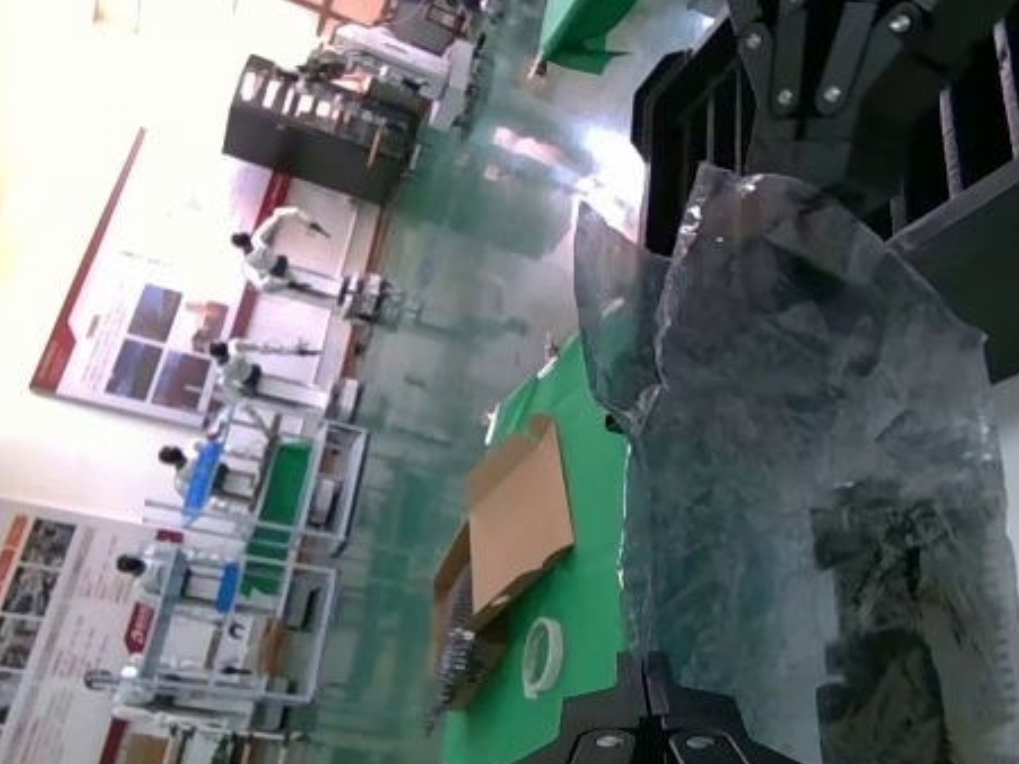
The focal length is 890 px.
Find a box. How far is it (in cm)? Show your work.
Location: (516, 532)
Edges: (475, 650), (549, 420)
Size in pixels = sqrt((549 - 475)^2 + (650 - 420)^2) = 242 px
Actual size: about 33.3 cm
Distance = focal length * actual size / size in pixels = 890 * 33.3 / 242 = 122.5 cm
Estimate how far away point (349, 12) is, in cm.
799.8
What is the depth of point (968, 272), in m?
0.44
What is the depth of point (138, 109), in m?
7.98
